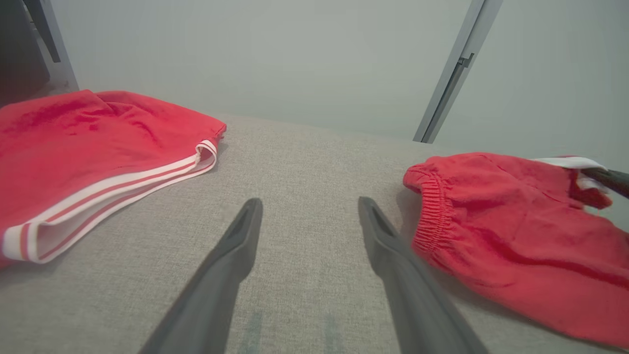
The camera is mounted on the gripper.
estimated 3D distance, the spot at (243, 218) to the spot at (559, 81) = 36.7 inches
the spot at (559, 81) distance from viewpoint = 24.7 inches
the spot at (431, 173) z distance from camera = 8.0 inches
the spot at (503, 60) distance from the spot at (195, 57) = 31.1 inches
